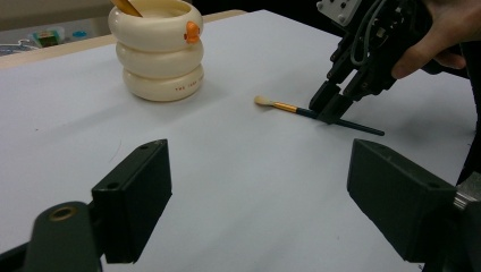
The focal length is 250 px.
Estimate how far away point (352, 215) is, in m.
0.21
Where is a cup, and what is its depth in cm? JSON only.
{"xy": [159, 48], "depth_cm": 25.8}
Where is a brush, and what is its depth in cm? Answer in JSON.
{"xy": [261, 100], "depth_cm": 32.3}
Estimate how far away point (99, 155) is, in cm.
23.6
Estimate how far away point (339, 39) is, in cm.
53.9
